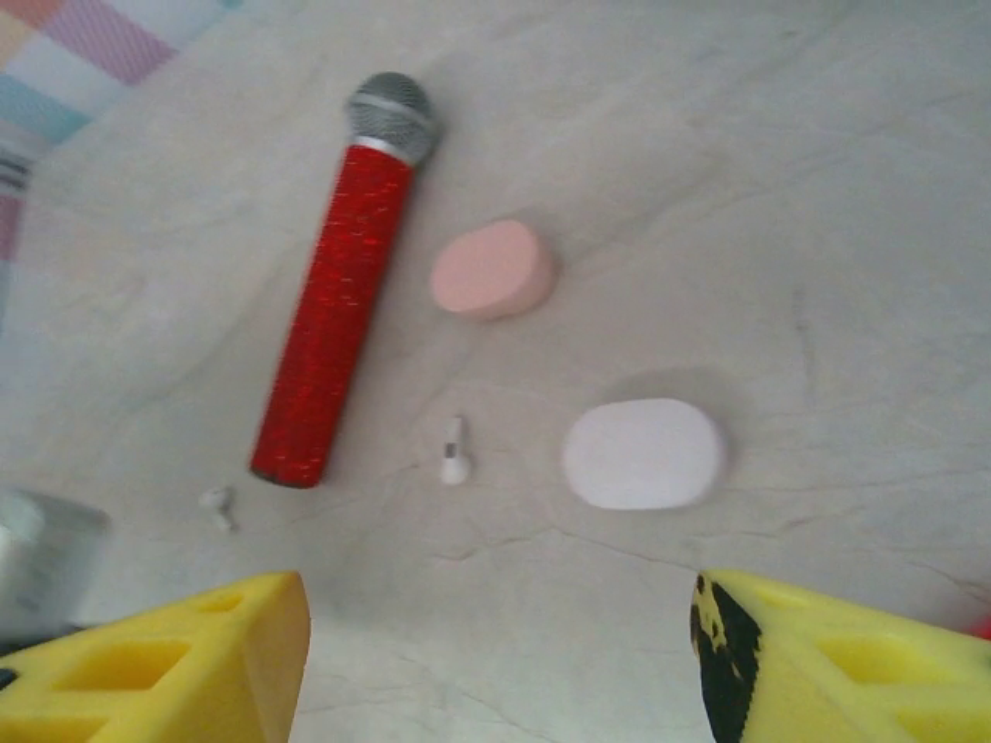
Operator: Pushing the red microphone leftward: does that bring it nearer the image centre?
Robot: no
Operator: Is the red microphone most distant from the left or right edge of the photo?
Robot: right
